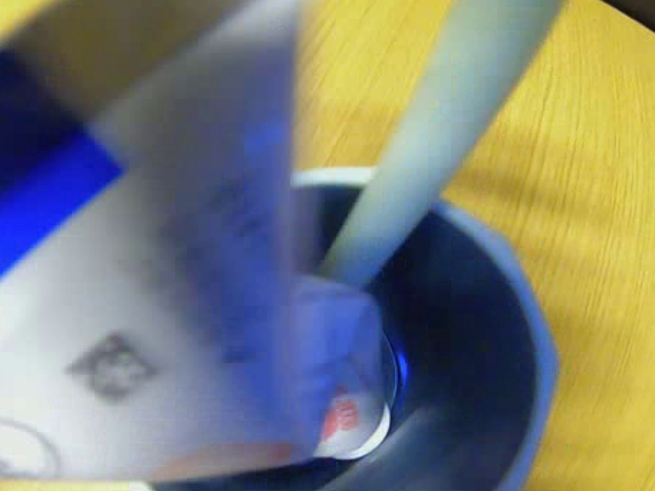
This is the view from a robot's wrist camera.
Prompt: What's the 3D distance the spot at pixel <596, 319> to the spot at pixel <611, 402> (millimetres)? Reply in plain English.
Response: roughly 42 millimetres

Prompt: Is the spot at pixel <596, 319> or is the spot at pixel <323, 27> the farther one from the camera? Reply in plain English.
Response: The spot at pixel <323, 27>, it's more distant.

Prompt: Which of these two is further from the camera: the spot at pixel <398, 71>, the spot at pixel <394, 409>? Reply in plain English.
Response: The spot at pixel <398, 71>, by depth.

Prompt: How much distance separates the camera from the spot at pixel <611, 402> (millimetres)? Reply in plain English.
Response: It's about 169 millimetres away.

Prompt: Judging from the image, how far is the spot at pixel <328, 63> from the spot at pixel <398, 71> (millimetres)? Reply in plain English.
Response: My estimate is 35 millimetres.

